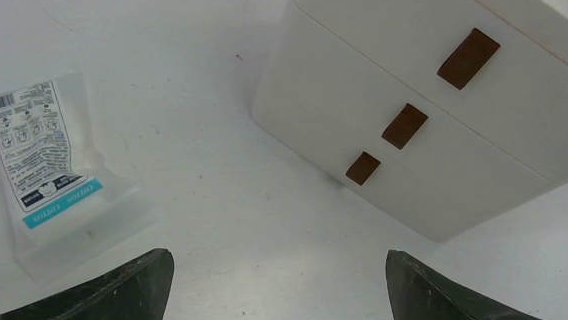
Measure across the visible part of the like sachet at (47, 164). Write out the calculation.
Actual span ≈ 15.3 cm
Edge pixels: (7, 92), (98, 254)
Span in pixels = √((98 − 7)² + (254 − 92)²) = 186 px
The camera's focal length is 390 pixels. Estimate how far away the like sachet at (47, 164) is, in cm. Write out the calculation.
Distance = focal length × actual span / span in pixels = 390 × 15.3 / 186 = 32.1 cm
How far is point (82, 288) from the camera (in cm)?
10.3
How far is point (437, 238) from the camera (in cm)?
43.2
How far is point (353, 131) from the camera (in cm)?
36.1
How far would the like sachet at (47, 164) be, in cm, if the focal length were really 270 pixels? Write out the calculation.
Distance = focal length × actual span / span in pixels = 270 × 15.3 / 186 = 22.2 cm
